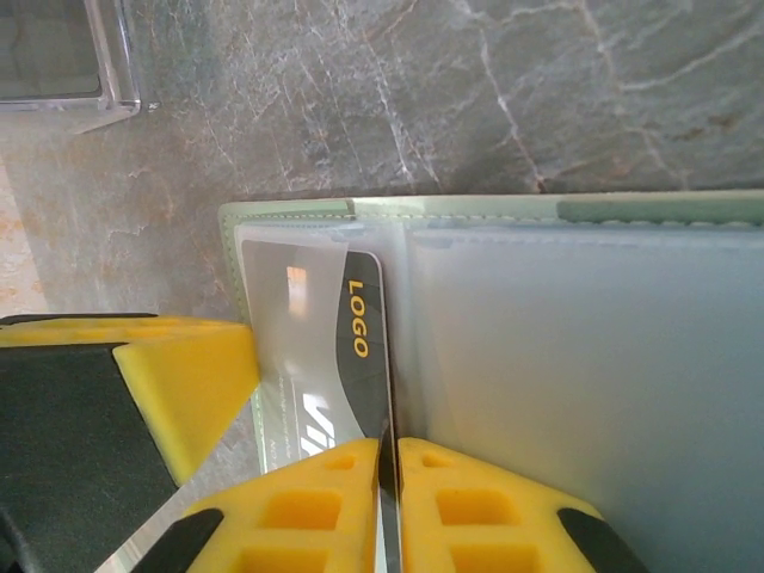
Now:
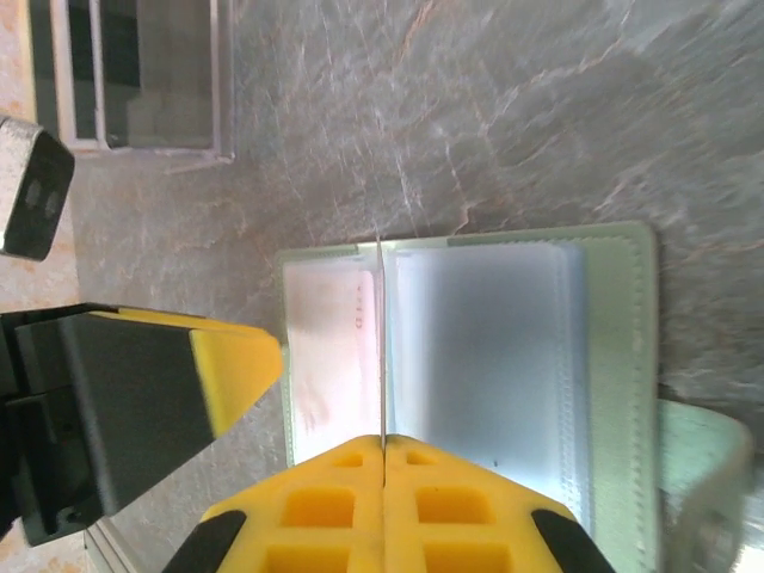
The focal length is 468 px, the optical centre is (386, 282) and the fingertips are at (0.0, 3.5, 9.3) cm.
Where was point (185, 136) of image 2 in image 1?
[61, 79]
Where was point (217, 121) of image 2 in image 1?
[105, 48]
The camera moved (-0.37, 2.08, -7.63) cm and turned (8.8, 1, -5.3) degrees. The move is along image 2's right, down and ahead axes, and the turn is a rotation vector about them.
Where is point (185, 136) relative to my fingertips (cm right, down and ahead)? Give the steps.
In image 1: (61, 79)
Lens distortion: small
Corrected for the turn = (61, 79) rotated by (-8.8, -1, 5.3) degrees = (84, 130)
Shift in x = 84 − 185 = -101 px
Pixels from centre = 84 − 386 = -302 px
Depth = (focal length × move right − pixels from centre × move ahead) / shift = (468 × (-0.37) − (-302) × (-7.63)) / (-101) = (-173.16 − 2304.26) / (-101) = -2477.42 / (-101) = 24.5 cm
Right of the camera = (x − centre x) × depth / focal length = (185 − 386) × 24.5 / 468 = -10.5 cm
Down from the camera = (y − centre y) × depth / focal length = (136 − 282) × 24.5 / 468 = -7.6 cm
From the fingertips = (right, down, depth) − fingertips = (-10.5, -7.6, 24.5) − (0.0, 3.5, 9.3) = (-10.5, -11.1, 15.2) cm
Between the fingers? no
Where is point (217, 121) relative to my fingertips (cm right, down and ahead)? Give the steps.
In image 1: (105, 48)
Lens distortion: small
Corrected for the turn = (105, 48) rotated by (-8.8, -1, 5.3) degrees = (131, 107)
Shift in x = 131 − 217 = -86 px
Pixels from centre = 131 − 386 = -255 px
Depth = (focal length × move right − pixels from centre × move ahead) / shift = (468 × (-0.37) − (-255) × (-7.63)) / (-86) = (-173.16 − 1945.65) / (-86) = -2118.81 / (-86) = 24.6 cm
Right of the camera = (x − centre x) × depth / focal length = (217 − 386) × 24.6 / 468 = -8.9 cm
Down from the camera = (y − centre y) × depth / focal length = (121 − 282) × 24.6 / 468 = -8.5 cm
From the fingertips = (right, down, depth) − fingertips = (-8.9, -8.5, 24.6) − (0.0, 3.5, 9.3) = (-8.9, -12.0, 15.3) cm
Between the fingers? no
